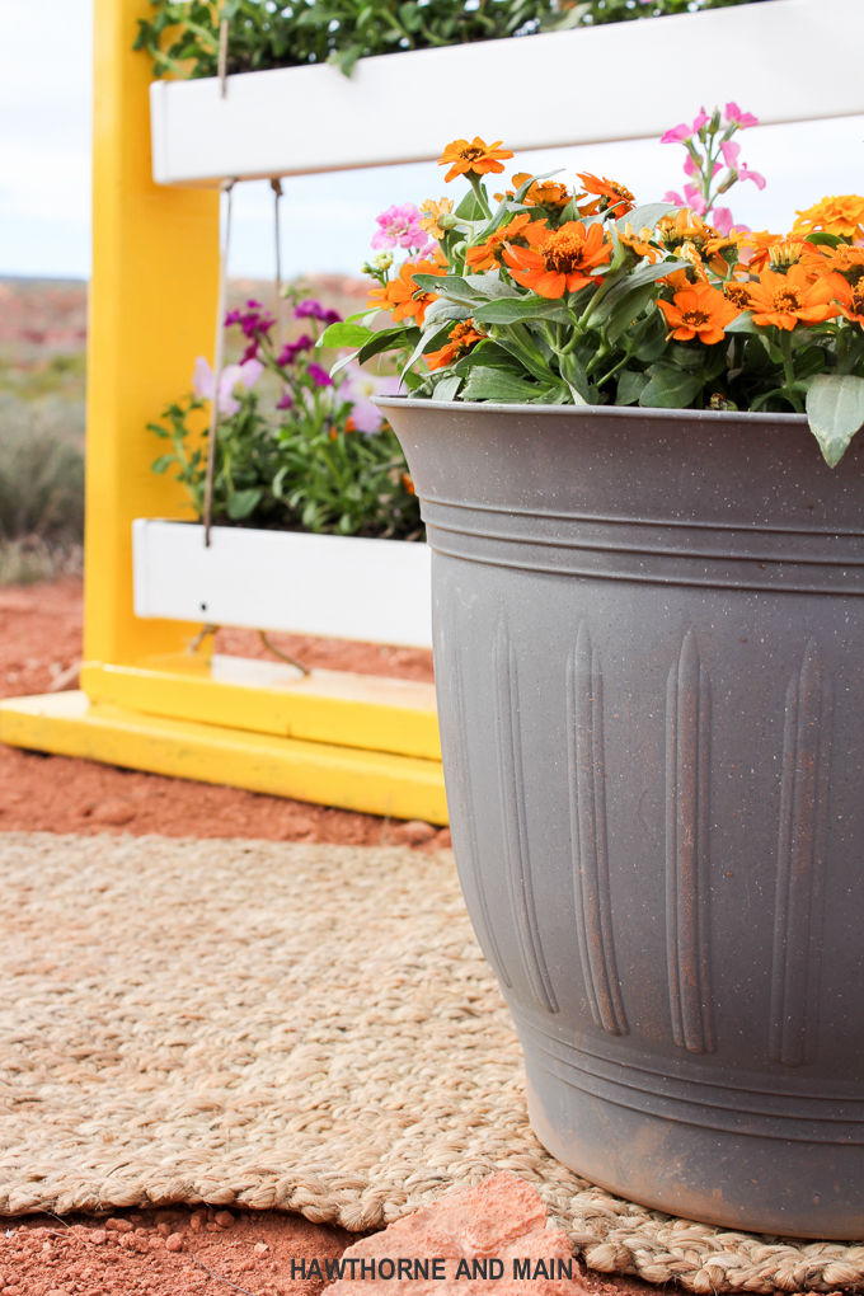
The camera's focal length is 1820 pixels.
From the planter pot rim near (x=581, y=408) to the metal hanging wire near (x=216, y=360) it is 810mm.
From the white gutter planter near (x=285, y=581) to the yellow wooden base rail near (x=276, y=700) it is 122mm.
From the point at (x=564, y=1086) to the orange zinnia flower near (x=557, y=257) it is 468mm.
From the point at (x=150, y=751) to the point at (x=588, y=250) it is 953mm.
